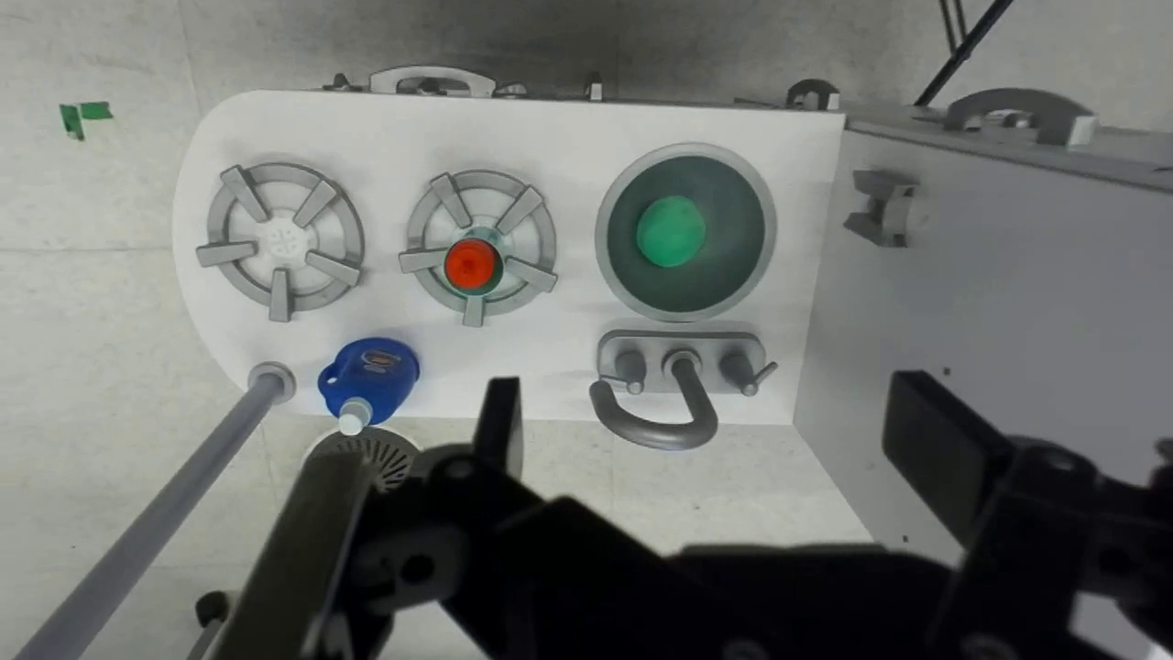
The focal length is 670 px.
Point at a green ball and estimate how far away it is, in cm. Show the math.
Location: (670, 232)
Edge pixels: (670, 196), (670, 268)
Apparent size = 268 - 196 = 72 px
Actual size ≈ 6.5 cm
Depth = focal length * actual size / apparent size = 670 * 6.5 / 72 = 60.5 cm
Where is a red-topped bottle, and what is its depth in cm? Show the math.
Location: (473, 264)
Edge pixels: (443, 266), (501, 266)
Apparent size = 501 - 443 = 58 px
Actual size ≈ 4.8 cm
Depth = focal length * actual size / apparent size = 670 * 4.8 / 58 = 55.4 cm
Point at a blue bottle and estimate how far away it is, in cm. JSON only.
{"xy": [370, 379], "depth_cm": 59.5}
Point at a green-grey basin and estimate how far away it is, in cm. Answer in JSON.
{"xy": [748, 266], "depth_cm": 62.3}
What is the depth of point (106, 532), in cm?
123.2
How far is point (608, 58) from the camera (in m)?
0.970
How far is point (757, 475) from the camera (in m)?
1.294
